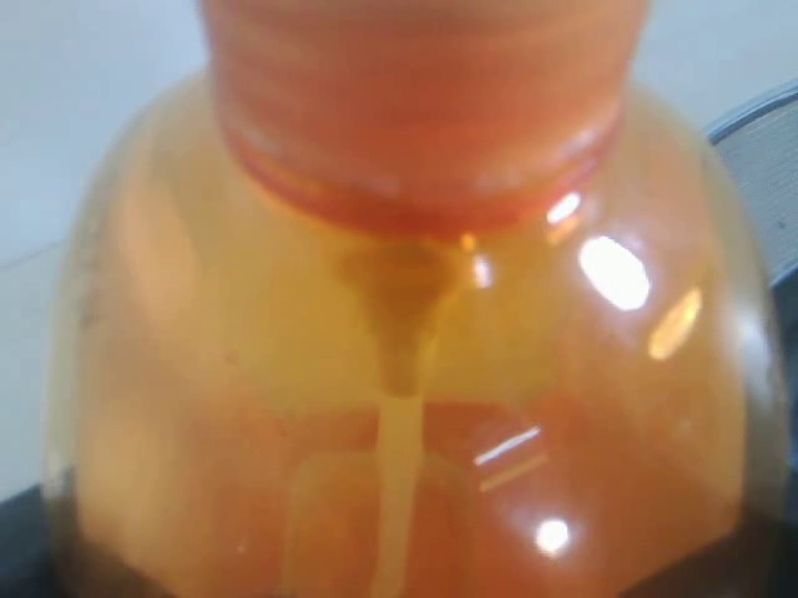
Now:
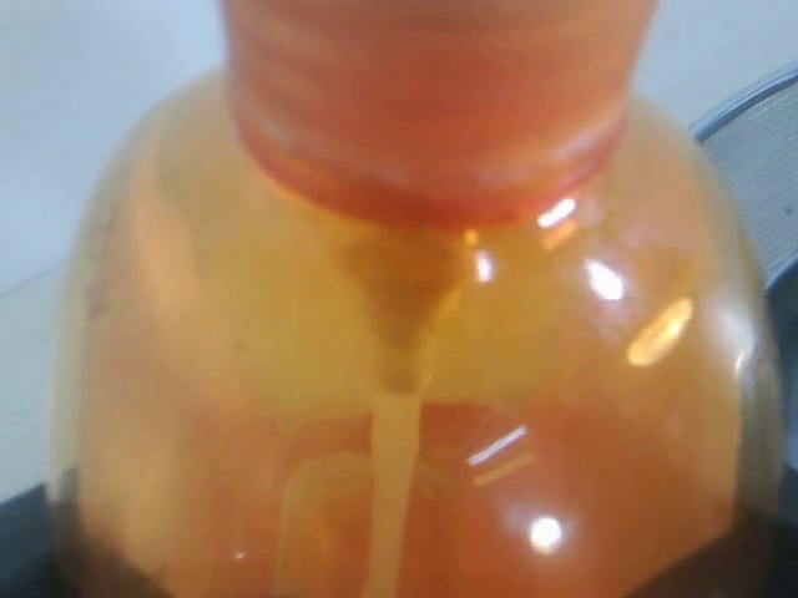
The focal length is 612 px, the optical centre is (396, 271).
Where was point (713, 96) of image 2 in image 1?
[716, 106]
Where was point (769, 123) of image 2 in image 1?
[769, 136]
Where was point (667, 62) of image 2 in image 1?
[672, 70]
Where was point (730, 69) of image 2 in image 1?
[733, 79]
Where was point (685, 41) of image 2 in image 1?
[690, 50]
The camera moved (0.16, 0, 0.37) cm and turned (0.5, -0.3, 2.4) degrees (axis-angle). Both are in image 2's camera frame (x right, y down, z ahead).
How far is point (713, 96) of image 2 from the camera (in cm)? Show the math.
Same point in image 1: (716, 106)
Lens distortion: small
Without the rotation = (716, 106) rotated by (-0.5, 0.3, -2.4) degrees = (712, 98)
Shift in y = 98 - 96 = 2 px, too small to triangulate
Depth by eye ≈ 33.8 cm
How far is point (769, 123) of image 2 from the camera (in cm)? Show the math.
Same point in image 1: (769, 136)
Lens distortion: small
Without the rotation = (769, 136) rotated by (-0.5, 0.3, -2.4) degrees = (767, 126)
Shift in y = 126 - 123 = 3 px, too small to triangulate
Depth by eye ≈ 22.1 cm
